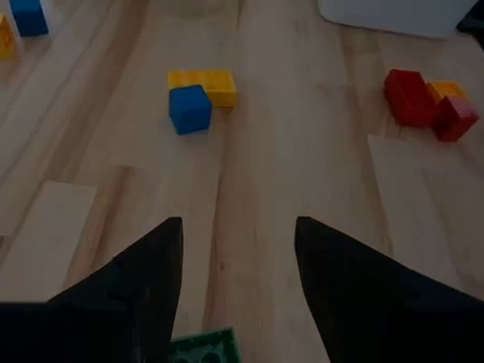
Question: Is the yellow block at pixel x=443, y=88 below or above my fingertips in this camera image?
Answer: above

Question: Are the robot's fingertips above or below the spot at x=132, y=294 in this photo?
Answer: above

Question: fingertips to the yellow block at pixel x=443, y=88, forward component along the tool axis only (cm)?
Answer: 26.7 cm

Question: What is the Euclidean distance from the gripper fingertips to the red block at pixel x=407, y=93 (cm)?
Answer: 31.5 cm

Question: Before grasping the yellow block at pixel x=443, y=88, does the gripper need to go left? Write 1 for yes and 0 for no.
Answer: 0

